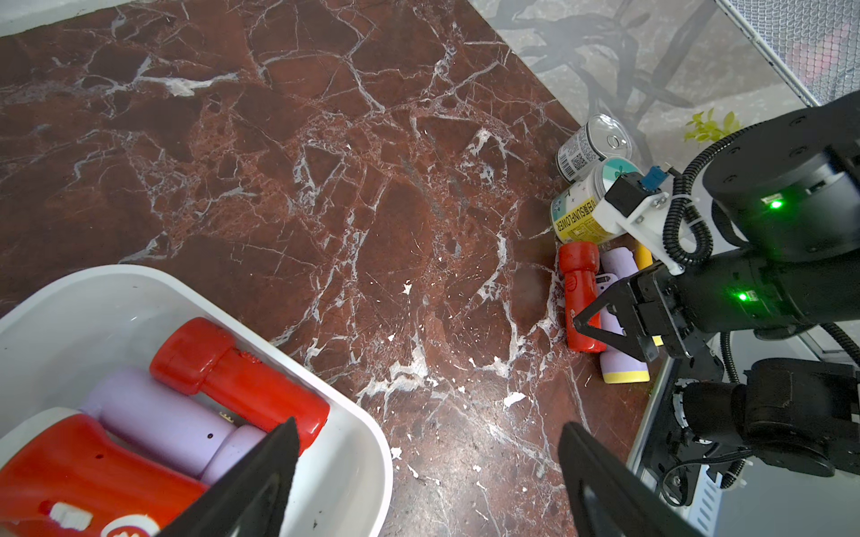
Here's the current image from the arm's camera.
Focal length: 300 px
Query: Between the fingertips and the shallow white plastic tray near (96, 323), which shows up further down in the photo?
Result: The fingertips.
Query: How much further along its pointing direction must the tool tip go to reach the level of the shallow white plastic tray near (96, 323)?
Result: Around 4.3 inches.
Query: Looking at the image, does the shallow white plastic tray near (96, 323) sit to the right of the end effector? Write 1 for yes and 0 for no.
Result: 0
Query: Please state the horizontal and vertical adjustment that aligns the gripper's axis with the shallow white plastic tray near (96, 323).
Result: Left: 9.1 inches, down: 1.6 inches.
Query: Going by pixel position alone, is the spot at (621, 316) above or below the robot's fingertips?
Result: Above.
